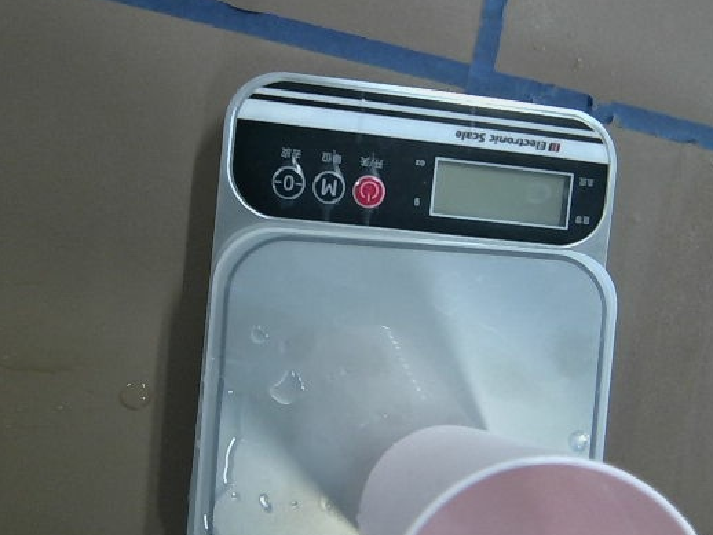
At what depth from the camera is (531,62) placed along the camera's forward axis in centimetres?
25.6

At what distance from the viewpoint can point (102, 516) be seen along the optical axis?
236 mm

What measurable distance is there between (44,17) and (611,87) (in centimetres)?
21.9

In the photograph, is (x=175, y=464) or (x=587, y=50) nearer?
(x=175, y=464)

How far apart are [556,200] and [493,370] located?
2.70 inches

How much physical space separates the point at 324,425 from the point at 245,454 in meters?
0.028

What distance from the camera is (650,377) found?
0.276 metres

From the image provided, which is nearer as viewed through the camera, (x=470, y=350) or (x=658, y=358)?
(x=470, y=350)

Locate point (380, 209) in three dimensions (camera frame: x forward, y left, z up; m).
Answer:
(0.230, -0.009, 0.021)

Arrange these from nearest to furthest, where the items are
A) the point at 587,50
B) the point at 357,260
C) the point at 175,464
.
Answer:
the point at 357,260, the point at 175,464, the point at 587,50

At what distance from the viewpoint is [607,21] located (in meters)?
0.261

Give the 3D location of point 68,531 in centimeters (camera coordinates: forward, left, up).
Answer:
(23.4, 10.7, -9.8)

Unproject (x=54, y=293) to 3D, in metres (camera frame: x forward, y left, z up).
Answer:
(0.227, 0.109, -0.010)

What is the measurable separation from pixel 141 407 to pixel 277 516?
64 millimetres

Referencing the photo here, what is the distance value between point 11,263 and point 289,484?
0.413 feet

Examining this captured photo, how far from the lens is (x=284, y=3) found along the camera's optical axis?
23.6 cm

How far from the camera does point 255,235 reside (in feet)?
0.689

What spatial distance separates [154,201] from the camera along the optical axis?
23.1 centimetres

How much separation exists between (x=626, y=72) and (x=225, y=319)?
0.621ft

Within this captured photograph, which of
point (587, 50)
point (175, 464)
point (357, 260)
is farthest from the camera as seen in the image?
point (587, 50)

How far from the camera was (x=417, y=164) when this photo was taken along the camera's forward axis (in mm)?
232

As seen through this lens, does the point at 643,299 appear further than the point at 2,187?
Yes

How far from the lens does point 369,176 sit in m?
0.229
